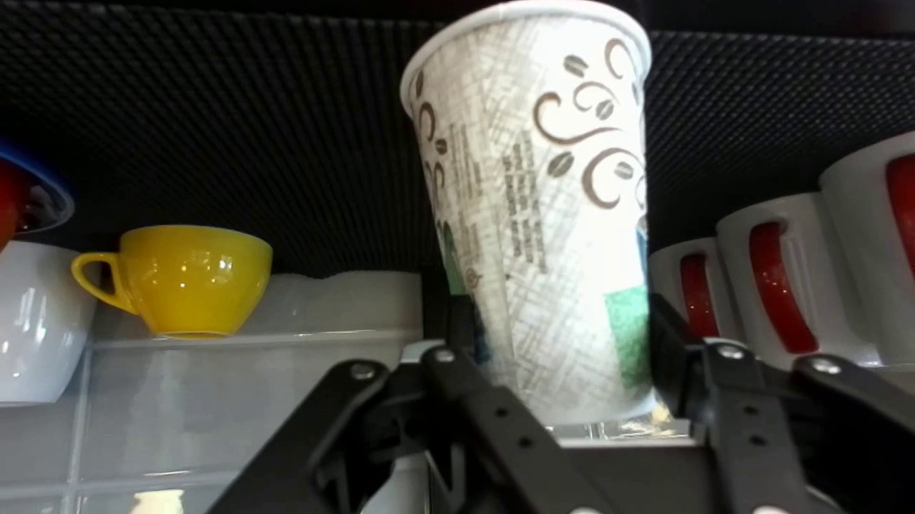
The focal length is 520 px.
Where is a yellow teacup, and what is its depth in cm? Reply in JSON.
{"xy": [197, 278], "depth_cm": 32.1}
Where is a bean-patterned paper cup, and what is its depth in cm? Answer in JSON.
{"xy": [536, 193], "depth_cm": 13.3}
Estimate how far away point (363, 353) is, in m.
0.42
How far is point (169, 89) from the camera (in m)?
0.19
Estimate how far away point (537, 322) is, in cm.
13.2
